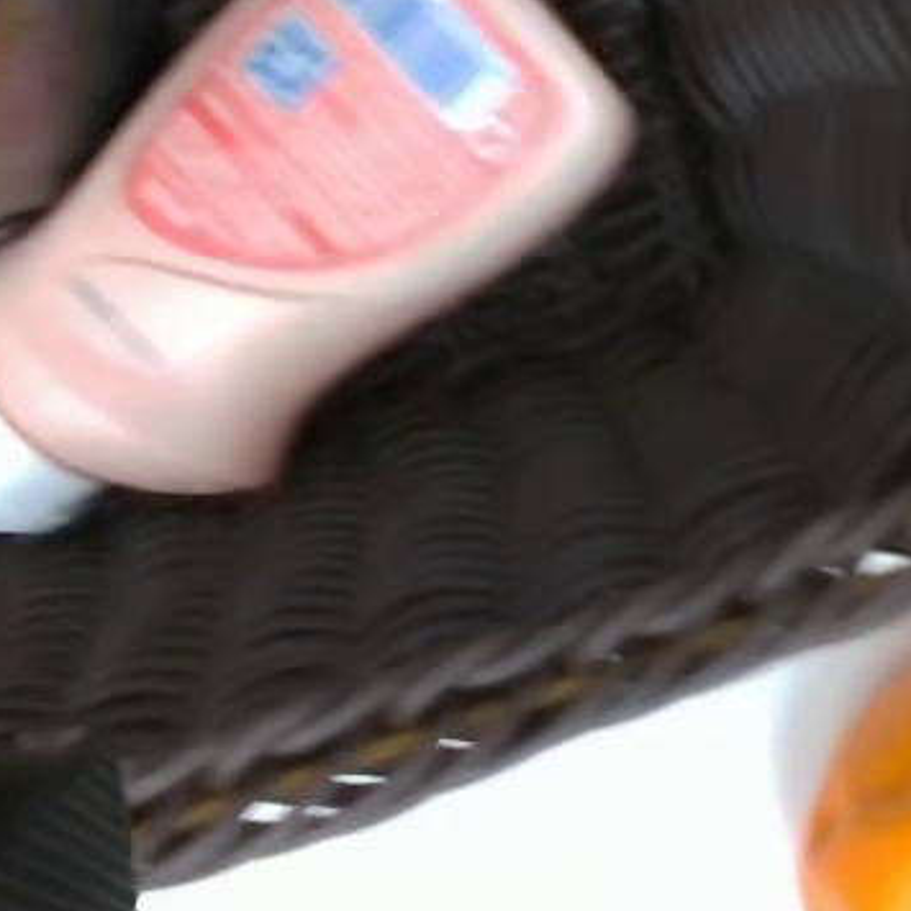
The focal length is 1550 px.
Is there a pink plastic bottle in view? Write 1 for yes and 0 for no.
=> 1
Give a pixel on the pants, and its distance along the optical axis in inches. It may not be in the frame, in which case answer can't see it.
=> can't see it
